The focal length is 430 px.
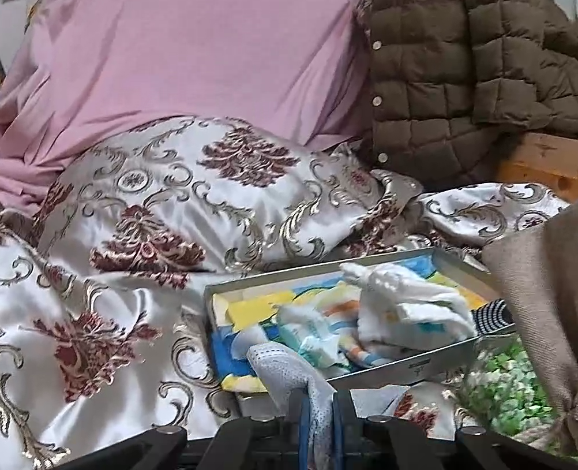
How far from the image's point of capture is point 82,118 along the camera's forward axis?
33.81 inches

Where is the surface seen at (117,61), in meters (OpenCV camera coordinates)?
(-0.419, -0.434, 0.942)

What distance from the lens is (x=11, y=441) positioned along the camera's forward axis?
0.224 metres

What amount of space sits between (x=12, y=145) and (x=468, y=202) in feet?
2.960

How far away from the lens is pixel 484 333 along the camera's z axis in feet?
1.277

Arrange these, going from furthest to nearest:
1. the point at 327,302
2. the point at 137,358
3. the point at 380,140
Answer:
the point at 380,140, the point at 327,302, the point at 137,358

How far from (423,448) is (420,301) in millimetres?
330

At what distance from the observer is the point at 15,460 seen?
0.711 feet

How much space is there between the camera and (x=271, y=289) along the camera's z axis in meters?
0.593

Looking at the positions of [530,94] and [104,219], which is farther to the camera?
[530,94]

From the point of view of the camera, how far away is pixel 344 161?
83.0cm

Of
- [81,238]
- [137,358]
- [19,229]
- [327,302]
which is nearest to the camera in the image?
[137,358]

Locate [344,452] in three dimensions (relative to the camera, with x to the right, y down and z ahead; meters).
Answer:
(0.013, 0.051, 0.092)

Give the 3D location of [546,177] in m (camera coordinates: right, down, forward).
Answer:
(0.482, -0.124, 0.712)

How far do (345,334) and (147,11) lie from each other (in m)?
0.960

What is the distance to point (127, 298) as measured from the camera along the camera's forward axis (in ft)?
1.625

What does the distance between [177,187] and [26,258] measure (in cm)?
25.9

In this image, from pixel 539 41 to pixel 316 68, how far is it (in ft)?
1.981

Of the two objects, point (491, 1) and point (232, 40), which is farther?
point (232, 40)

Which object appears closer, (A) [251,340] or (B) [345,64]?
(A) [251,340]

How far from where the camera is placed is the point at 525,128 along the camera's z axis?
2.595 ft

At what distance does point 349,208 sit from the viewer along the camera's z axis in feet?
2.338

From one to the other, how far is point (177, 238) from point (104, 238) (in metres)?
0.105
